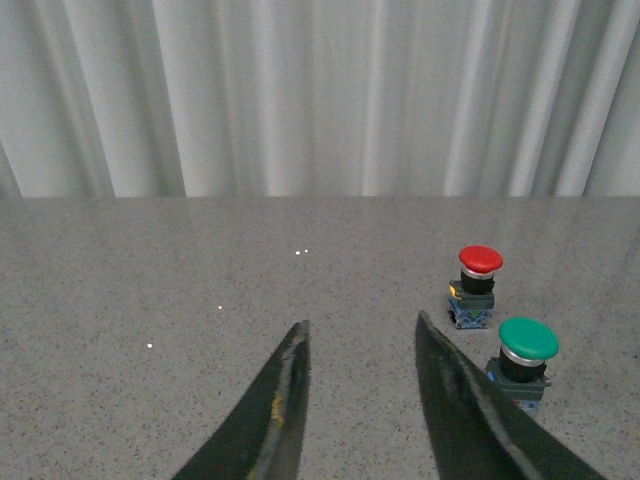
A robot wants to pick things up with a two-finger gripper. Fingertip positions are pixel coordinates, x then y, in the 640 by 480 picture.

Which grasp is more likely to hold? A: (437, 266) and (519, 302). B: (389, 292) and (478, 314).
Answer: A

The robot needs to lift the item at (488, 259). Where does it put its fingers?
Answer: [[443, 276], [509, 291]]

